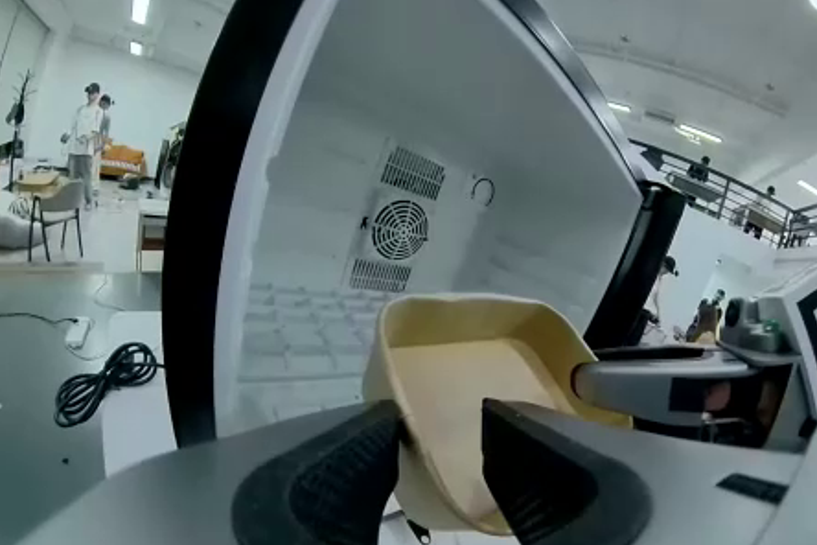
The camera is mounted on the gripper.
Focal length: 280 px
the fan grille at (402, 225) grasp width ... 0.076 m
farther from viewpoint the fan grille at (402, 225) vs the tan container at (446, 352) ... the fan grille
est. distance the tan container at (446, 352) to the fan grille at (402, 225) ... 0.218 m
